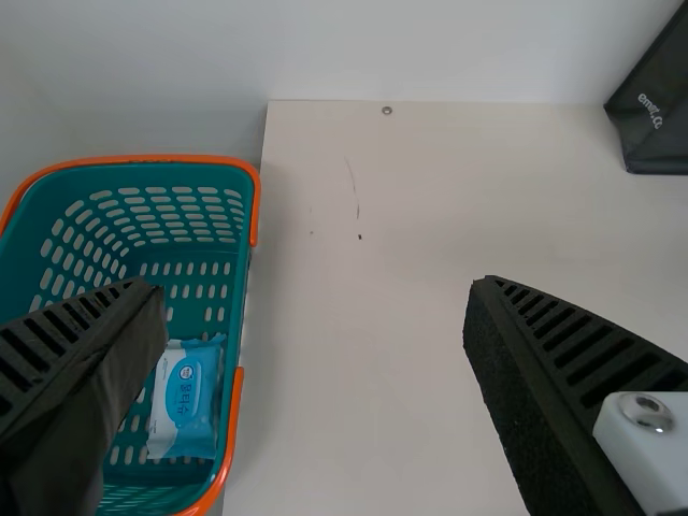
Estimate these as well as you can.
Pixel (x=14, y=171) — depth (cm)? Answer: Estimated at 57 cm.
Guess how far pixel (x=124, y=67) is from the lens. Report lengths in cm. Answer: It's roughly 55 cm from the lens.
Can you tell me which is farther away, pixel (x=380, y=298) or pixel (x=0, y=192)? Answer: pixel (x=0, y=192)
